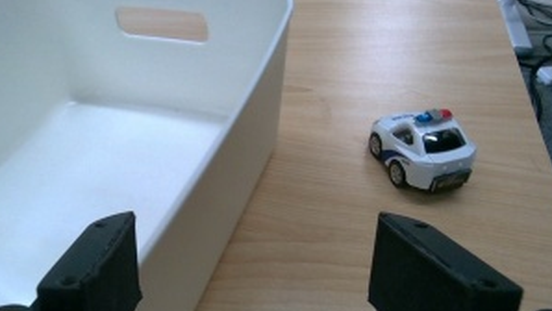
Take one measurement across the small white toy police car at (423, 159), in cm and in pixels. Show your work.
Actual size: about 4.3 cm
Opposite edges: (418, 113), (427, 189)
Size in the image = sqrt((427 - 418)^2 + (189 - 113)^2) = 77 px
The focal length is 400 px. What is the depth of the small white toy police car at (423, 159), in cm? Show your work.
Depth = focal length * actual size / size in the image = 400 * 4.3 / 77 = 22.3 cm
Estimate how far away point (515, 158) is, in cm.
24.8
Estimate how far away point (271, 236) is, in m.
0.229
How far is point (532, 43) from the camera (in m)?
1.503
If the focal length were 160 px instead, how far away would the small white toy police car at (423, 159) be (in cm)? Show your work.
Depth = focal length * actual size / size in the image = 160 * 4.3 / 77 = 8.9 cm
